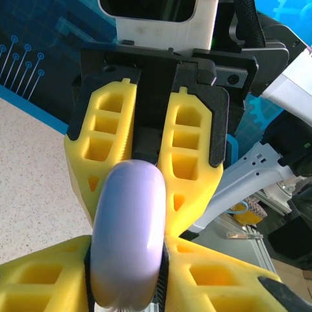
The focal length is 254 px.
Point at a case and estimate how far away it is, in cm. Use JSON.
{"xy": [130, 222], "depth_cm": 6.6}
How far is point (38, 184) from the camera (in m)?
0.525
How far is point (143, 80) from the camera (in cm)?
13.7
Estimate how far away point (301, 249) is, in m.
2.602
